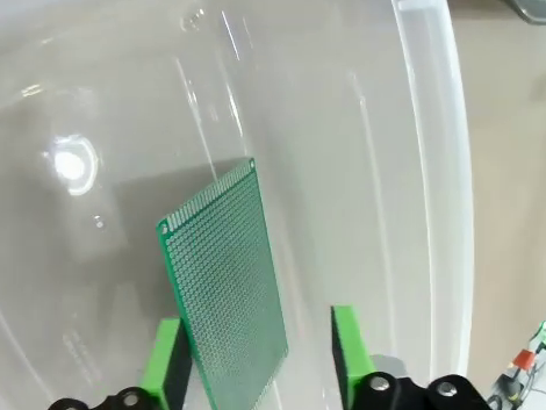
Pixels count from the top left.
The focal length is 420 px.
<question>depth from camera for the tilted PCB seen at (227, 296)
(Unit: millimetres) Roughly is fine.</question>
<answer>167 mm</answer>
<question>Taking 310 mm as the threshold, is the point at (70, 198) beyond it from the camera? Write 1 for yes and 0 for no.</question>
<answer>0</answer>
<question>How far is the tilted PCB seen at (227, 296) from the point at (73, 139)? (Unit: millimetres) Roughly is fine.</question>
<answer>90 mm</answer>
